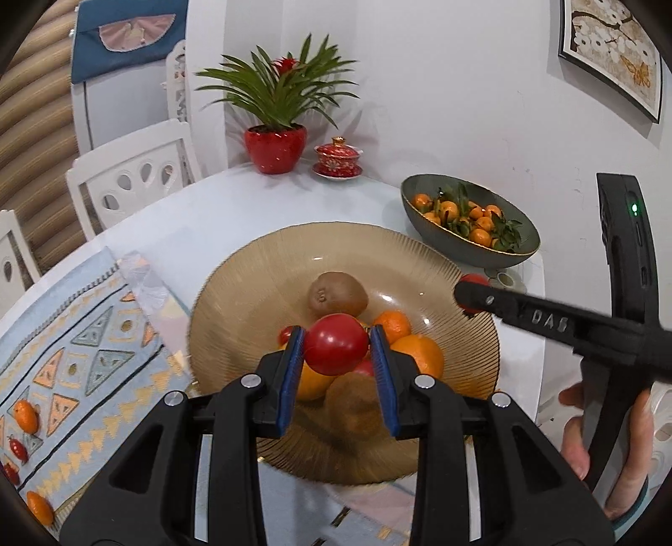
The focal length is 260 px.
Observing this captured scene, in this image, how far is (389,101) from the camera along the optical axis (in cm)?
48.4

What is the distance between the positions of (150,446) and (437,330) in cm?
26.3

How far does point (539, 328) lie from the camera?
93mm

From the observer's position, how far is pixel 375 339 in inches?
4.24

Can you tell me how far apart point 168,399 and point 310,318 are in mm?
219

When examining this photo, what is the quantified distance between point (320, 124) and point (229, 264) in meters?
0.54

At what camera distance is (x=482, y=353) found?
19.5 cm

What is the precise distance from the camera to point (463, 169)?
478 mm

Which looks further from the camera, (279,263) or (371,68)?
(371,68)

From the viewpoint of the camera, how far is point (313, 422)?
19.2 cm

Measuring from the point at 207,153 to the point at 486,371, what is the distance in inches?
32.04

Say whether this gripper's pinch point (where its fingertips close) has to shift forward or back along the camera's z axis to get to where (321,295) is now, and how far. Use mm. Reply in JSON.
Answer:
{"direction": "forward", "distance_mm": 115}

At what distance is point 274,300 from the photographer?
0.28m

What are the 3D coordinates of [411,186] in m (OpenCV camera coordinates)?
(0.139, -0.153, 0.447)

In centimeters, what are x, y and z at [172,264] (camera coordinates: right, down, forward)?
(-24.0, -0.7, 32.8)

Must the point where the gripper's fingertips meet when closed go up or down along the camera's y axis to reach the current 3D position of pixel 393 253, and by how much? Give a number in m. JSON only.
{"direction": "up", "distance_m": 0.053}

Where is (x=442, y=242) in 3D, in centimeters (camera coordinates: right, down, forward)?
(14.7, -3.6, 33.8)

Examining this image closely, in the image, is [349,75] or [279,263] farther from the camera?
[349,75]

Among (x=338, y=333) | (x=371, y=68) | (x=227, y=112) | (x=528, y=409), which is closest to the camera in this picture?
(x=338, y=333)

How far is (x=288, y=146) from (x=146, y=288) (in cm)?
42.8

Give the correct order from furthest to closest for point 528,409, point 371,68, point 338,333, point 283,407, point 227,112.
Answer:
point 227,112 > point 371,68 > point 528,409 > point 338,333 > point 283,407

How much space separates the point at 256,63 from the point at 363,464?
0.79 meters

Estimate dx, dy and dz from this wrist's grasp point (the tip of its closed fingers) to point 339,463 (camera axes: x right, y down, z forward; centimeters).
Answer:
(0.3, 10.1, 1.4)

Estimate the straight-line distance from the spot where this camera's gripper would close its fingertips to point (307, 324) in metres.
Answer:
0.15

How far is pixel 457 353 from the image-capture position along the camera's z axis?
0.22 m

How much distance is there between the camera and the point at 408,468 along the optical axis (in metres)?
0.12

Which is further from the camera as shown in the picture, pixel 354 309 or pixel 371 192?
pixel 371 192
